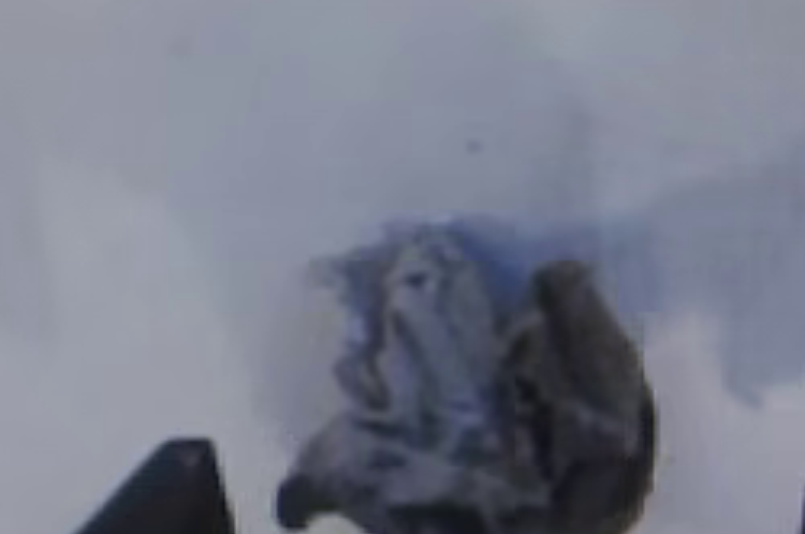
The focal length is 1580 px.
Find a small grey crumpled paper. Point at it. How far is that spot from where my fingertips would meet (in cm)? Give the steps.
Where the fingertips would meet: pixel (505, 480), depth ≈ 12.1 cm
Small grey crumpled paper: pixel (471, 426), depth ≈ 12.0 cm
Forward = object depth - fingertip depth = 12.0 - 12.1 = -0.1 cm
Right of the fingertips ≈ -0.3 cm
Down from the fingertips ≈ -0.4 cm
Straight-line distance = √(forward² + right² + down²) = √((-0.1)² + (-0.3)² + (-0.4)²) = 0.5 cm
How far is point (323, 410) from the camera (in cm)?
14.8
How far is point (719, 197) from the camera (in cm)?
14.3
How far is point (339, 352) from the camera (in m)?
0.147
